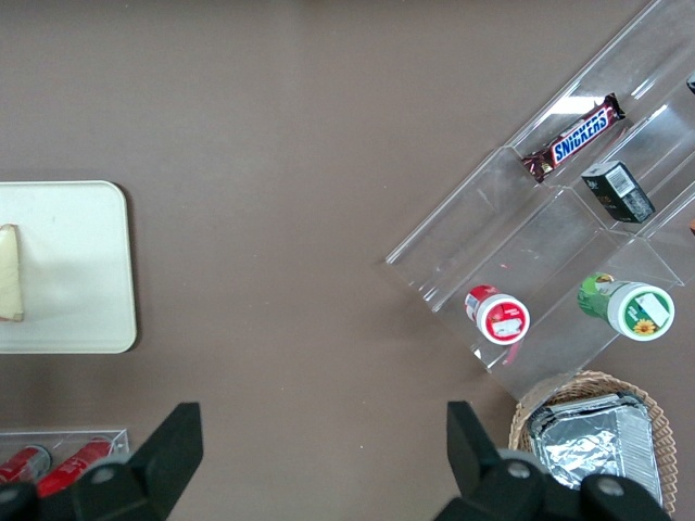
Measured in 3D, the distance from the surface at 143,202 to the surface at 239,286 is 18 centimeters.
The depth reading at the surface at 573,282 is 60 centimeters.
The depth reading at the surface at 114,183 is 61 centimeters.
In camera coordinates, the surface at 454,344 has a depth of 63 centimeters.
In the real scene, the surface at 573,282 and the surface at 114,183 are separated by 66 centimeters, point to point.
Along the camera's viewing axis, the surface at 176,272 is 63 centimeters out.
